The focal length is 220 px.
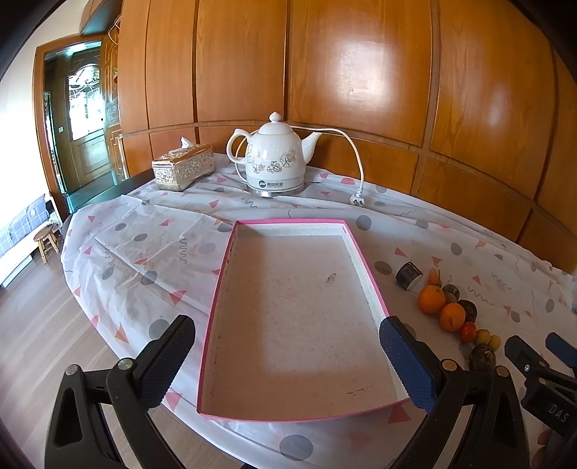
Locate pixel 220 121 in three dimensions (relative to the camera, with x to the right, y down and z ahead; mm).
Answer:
(-228, -452, 649)

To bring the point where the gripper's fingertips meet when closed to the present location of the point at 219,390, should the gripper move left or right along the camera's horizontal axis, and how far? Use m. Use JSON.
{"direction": "left", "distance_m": 0.064}

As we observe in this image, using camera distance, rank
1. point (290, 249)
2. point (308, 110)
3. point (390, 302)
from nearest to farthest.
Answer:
point (390, 302) < point (290, 249) < point (308, 110)

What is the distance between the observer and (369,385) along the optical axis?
181 millimetres

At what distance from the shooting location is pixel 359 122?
0.471 meters

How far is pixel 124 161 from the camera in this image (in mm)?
1089

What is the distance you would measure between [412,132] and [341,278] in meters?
0.419

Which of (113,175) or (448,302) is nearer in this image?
(448,302)

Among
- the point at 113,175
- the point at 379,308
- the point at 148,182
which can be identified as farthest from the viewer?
the point at 113,175

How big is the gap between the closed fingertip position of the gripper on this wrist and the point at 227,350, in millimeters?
125

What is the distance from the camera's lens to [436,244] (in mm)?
385

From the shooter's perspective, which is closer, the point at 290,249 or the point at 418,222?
the point at 290,249

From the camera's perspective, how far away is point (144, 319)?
0.771 ft

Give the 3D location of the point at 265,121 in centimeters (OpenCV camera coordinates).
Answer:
(-6.5, -39.4, 59.0)

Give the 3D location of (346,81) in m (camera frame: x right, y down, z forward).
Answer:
(0.150, -0.425, 0.420)

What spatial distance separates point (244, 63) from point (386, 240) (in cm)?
64.4

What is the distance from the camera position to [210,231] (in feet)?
1.298

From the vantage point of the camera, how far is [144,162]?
38.15 inches

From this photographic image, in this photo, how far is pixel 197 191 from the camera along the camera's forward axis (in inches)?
21.30

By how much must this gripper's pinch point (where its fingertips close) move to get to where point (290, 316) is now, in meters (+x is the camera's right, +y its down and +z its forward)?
(0.005, 0.041, 0.122)

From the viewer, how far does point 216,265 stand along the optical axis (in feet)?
1.064

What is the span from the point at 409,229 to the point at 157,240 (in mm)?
499

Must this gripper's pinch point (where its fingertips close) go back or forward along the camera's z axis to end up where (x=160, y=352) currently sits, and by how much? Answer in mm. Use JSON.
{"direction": "back", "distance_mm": 59}

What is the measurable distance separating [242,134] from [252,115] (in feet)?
0.565

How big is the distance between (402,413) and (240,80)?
82.9 centimetres

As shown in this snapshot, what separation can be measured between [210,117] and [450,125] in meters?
0.752

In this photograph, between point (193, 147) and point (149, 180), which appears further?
point (149, 180)
